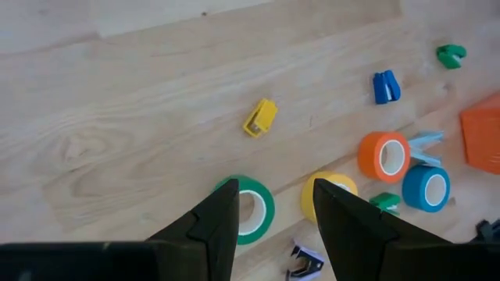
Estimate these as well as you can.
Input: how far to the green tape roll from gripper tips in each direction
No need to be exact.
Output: The move is 1 cm left, 10 cm down and 10 cm forward.
